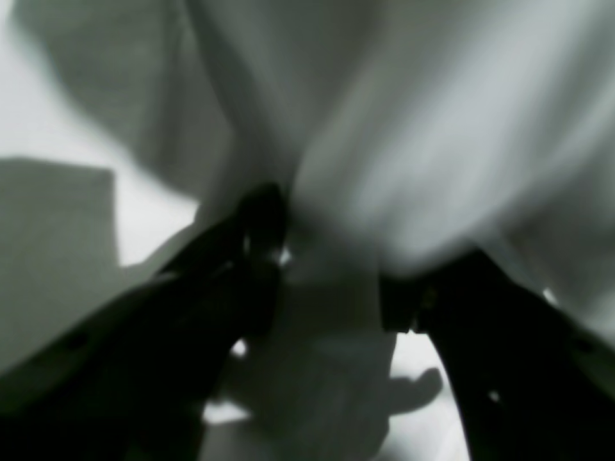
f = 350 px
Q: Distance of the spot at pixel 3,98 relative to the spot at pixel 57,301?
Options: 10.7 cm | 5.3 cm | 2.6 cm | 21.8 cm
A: 5.3 cm
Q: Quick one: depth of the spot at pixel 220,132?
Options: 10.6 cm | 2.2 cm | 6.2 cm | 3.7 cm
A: 10.6 cm
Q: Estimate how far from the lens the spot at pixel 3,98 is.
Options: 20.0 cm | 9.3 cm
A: 9.3 cm
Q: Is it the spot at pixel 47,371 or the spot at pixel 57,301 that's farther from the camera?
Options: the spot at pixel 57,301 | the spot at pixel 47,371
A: the spot at pixel 57,301
